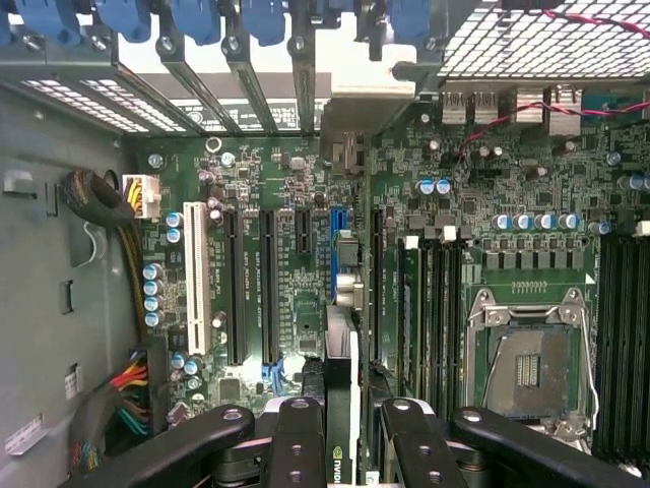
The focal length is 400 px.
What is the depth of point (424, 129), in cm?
23.2
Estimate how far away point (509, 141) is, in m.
0.234
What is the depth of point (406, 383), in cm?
24.1
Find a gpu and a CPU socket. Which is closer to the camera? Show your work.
Gpu: pixel (343, 386), depth ≈ 12.8 cm
CPU socket: pixel (527, 371), depth ≈ 24.5 cm
Depths: 12.8 < 24.5
Answer: gpu
